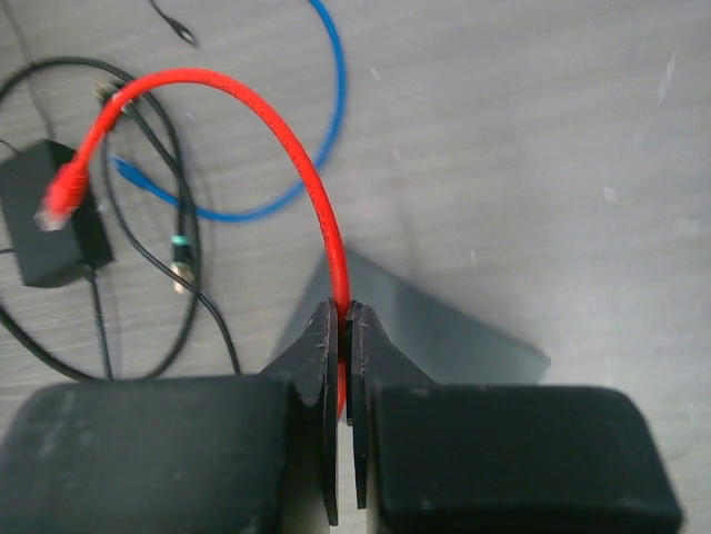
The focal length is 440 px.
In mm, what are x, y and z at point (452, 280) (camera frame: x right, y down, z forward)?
(65, 10, 297)

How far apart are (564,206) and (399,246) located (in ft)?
0.368

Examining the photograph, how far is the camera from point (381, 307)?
283 mm

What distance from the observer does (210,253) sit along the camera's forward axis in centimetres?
34.0

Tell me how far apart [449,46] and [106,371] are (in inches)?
14.33

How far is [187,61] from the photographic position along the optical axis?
356 mm

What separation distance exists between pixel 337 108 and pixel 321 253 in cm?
10.6

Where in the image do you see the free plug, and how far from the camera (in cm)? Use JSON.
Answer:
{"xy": [61, 199], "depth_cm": 24.6}

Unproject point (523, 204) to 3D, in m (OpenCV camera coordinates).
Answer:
(0.112, -0.042, 0.290)

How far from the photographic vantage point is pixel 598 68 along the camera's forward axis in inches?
11.22

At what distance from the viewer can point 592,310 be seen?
0.277 m

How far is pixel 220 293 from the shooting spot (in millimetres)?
336

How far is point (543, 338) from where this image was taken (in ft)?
0.926

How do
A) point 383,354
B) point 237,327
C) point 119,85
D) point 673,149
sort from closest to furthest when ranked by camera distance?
point 383,354
point 673,149
point 237,327
point 119,85

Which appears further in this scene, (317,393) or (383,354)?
(383,354)

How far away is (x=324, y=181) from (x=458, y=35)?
141mm

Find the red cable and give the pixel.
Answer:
(333, 274)

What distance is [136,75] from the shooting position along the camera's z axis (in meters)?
0.366

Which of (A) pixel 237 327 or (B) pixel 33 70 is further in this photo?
(B) pixel 33 70
